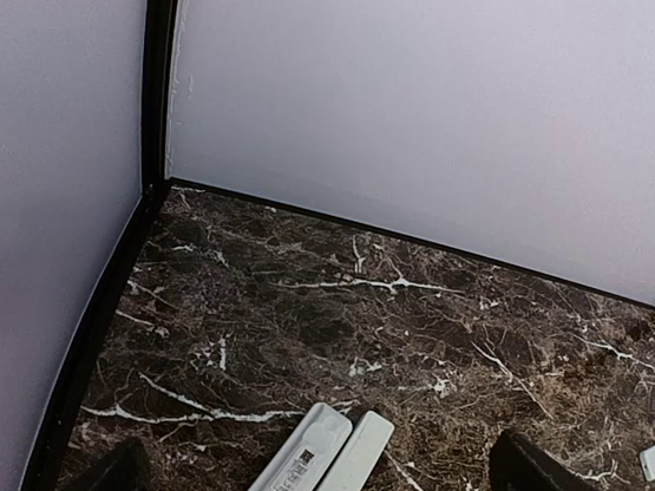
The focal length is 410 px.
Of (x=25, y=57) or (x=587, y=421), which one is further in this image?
(x=587, y=421)

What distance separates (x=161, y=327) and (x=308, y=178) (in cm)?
30.1

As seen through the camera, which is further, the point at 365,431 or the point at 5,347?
the point at 365,431

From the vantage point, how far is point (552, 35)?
1.344 ft

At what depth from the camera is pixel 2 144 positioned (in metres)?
0.204

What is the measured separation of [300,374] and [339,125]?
1.050 ft

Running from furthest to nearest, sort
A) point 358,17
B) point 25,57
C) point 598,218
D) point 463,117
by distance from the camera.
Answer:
point 598,218, point 463,117, point 358,17, point 25,57

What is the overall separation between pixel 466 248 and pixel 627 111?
0.359 metres

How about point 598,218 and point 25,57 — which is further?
point 598,218

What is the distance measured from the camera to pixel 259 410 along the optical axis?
0.388 m

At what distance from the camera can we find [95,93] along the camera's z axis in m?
0.330

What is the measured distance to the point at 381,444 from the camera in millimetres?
378

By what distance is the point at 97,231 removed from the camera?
0.424 metres

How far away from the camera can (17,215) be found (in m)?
0.243

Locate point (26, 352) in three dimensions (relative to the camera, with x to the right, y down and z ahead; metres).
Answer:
(-0.266, 0.095, 0.282)

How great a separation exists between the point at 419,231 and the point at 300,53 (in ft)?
1.129

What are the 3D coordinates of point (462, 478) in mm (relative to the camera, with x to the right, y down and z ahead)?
(155, 263, 391)

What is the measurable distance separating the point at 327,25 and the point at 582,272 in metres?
0.669

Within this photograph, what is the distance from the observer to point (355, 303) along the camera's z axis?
51.9cm

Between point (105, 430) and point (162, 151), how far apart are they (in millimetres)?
388

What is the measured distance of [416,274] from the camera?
58.8cm

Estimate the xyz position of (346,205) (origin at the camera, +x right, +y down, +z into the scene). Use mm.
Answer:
(29, -61, 624)

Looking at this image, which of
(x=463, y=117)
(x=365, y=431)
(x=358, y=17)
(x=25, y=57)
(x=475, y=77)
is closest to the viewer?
(x=25, y=57)
